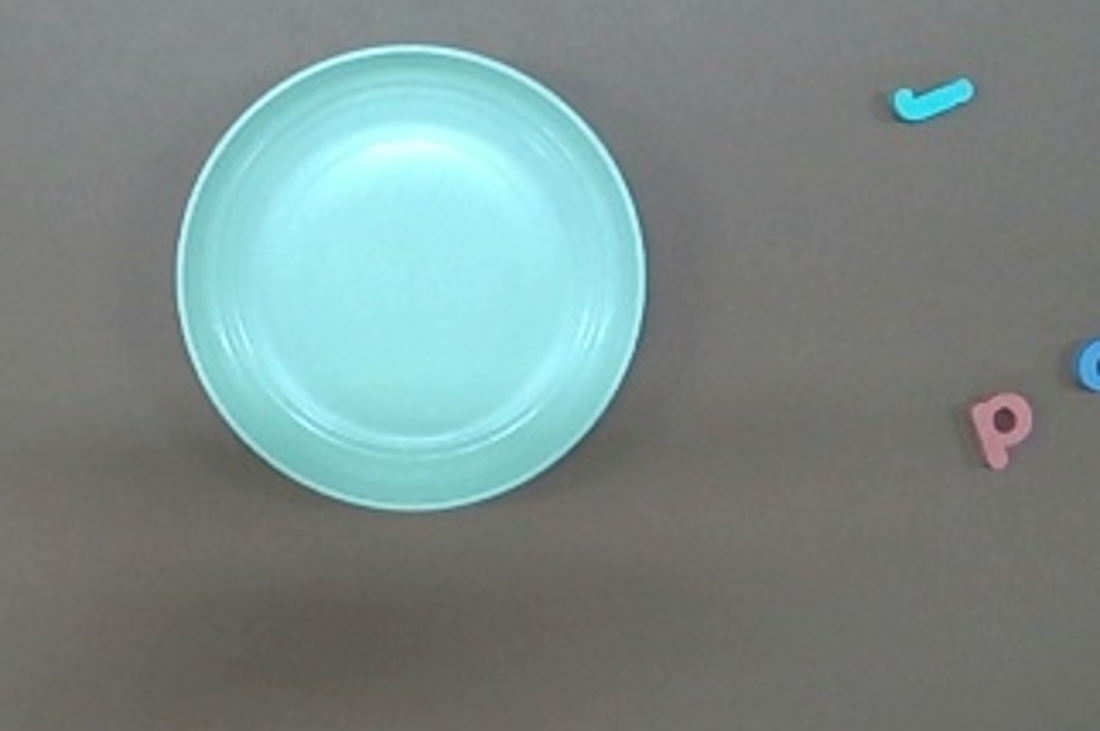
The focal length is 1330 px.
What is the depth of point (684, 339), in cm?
58.7
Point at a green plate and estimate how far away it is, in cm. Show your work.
Position in the image: (411, 244)
Edge pixels: (179, 276), (643, 276)
Apparent size = 643 - 179 = 464 px
Actual size ~ 19.6 cm
Depth = focal length * actual size / apparent size = 1330 * 19.6 / 464 = 56.2 cm
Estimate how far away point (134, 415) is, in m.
0.598
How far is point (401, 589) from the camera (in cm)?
61.1
